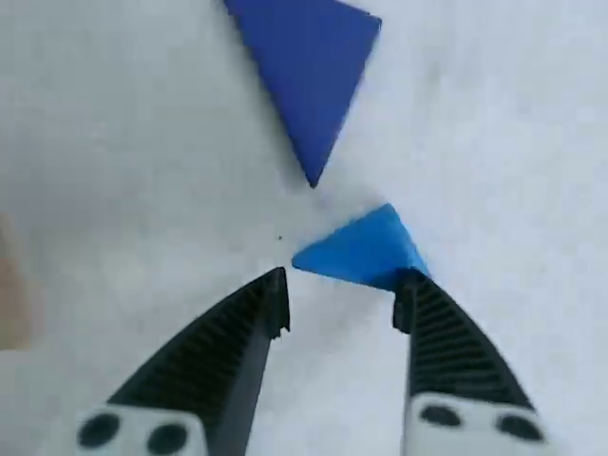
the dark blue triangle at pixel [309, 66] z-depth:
117 mm.
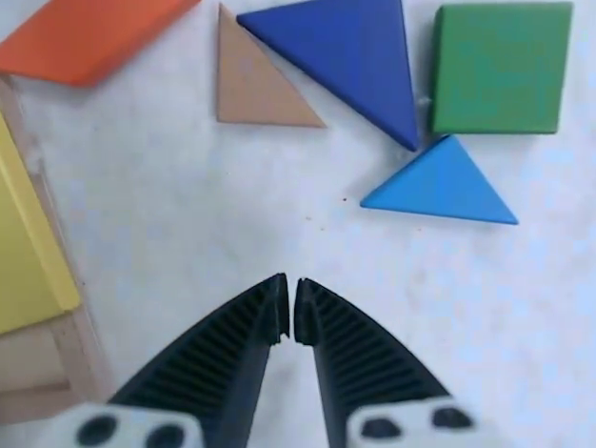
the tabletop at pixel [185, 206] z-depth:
147 mm.
